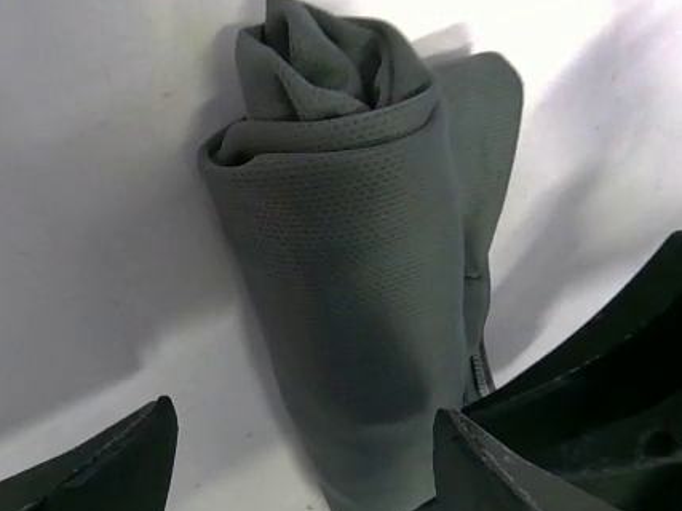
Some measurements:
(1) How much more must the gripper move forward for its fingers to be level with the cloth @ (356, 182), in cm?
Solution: 2.4 cm from the fingertips.
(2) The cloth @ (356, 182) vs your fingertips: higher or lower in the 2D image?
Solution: In the 2D image, the cloth @ (356, 182) appears higher than the fingertips.
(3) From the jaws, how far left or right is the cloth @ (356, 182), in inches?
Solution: Something like 0.4 in to the right.
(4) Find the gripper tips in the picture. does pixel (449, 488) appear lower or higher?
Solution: In the picture, pixel (449, 488) appears lower than the gripper tips.
